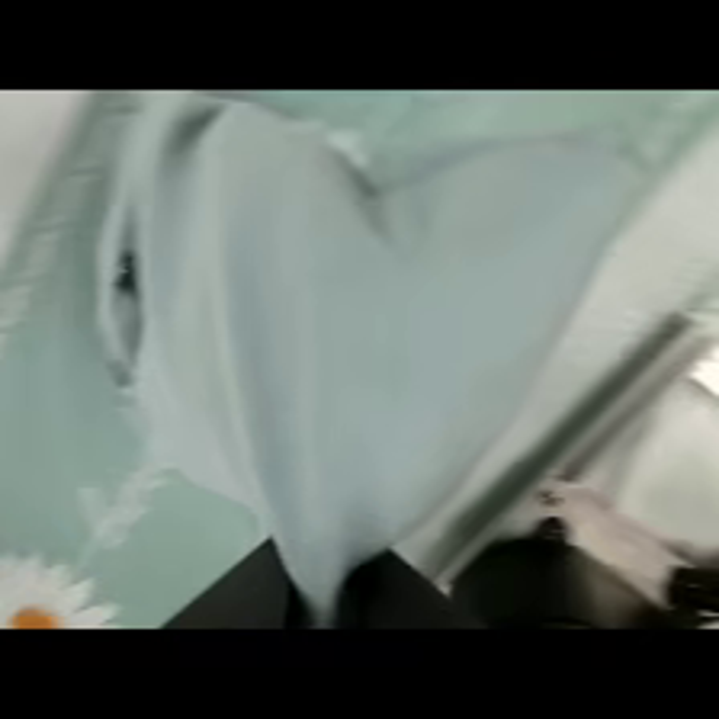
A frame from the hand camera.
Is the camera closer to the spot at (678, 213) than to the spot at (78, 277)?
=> yes
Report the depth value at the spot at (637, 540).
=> 436 mm
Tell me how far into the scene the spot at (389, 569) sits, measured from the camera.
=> 158 mm
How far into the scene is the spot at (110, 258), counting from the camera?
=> 431 mm
